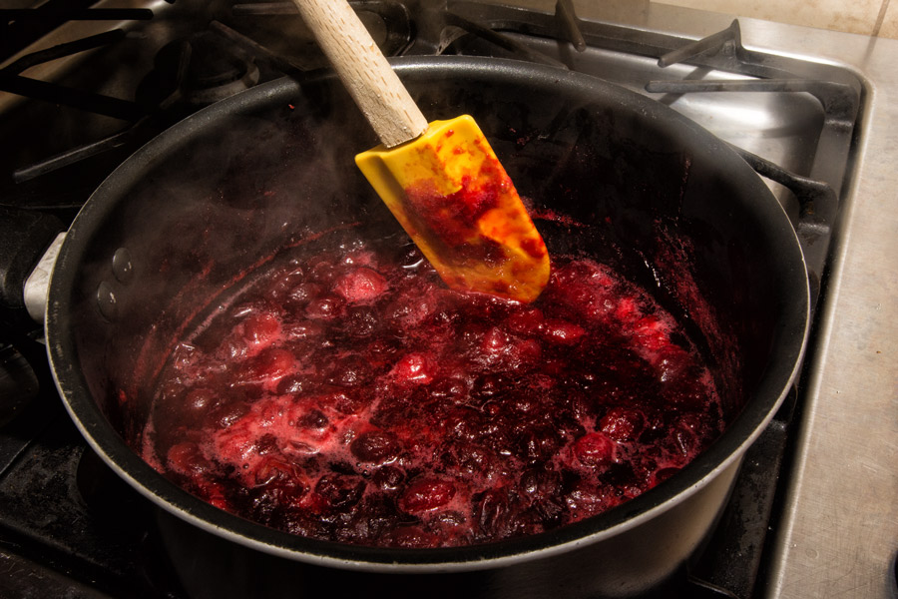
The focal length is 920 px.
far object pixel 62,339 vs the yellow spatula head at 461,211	The yellow spatula head at 461,211
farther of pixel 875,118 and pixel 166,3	Pixel 166,3
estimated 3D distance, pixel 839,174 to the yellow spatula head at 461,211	0.180 metres
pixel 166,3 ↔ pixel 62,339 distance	0.315 metres
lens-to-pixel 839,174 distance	0.434 metres
